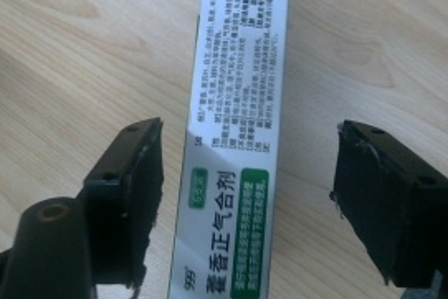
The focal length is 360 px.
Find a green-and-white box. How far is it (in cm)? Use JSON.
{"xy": [237, 147], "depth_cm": 10.3}
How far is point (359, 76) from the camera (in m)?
0.20
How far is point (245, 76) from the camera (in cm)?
10.6
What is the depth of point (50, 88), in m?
0.20
